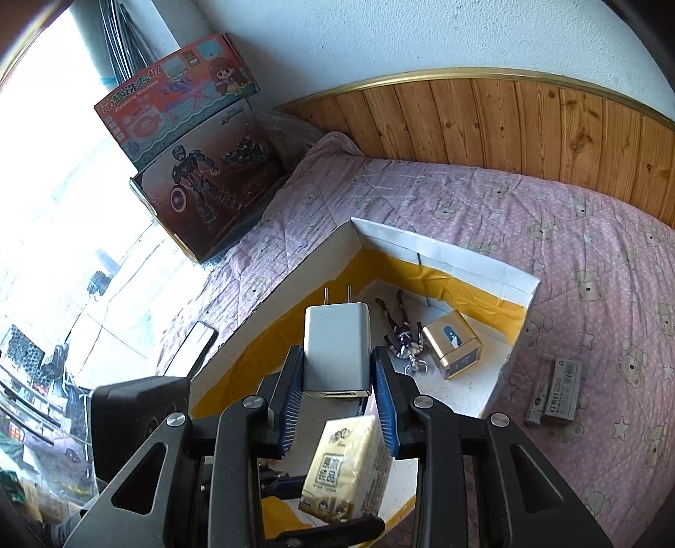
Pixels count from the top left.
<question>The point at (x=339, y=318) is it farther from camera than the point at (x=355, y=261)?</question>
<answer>Nope</answer>
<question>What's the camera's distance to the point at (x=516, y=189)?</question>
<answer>39.5 centimetres</answer>
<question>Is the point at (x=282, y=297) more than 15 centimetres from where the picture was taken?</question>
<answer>Yep</answer>
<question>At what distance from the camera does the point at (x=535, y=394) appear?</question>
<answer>19.8 centimetres</answer>
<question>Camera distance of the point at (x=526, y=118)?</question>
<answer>31.7 centimetres</answer>
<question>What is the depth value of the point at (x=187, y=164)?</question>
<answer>57.7 centimetres</answer>
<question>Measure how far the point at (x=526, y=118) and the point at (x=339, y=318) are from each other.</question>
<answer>53.2 centimetres</answer>
